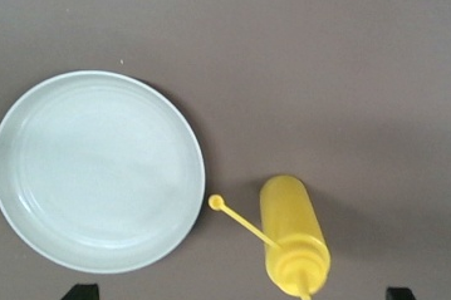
to get centred horizontally in the frame, the yellow squeeze bottle needs to go left.
For the yellow squeeze bottle to get to the plate @ <98, 163>, it must be dragged across the image to the left.
For the plate @ <98, 163> versus the yellow squeeze bottle in the camera frame, the vertical direction is up.
